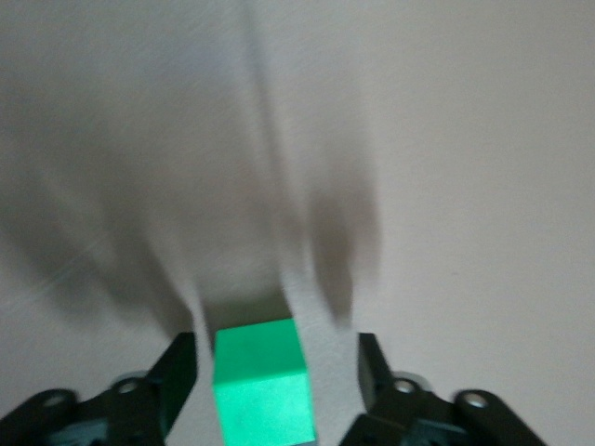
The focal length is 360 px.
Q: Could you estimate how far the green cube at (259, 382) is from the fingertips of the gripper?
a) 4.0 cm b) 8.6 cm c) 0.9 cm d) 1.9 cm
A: a) 4.0 cm
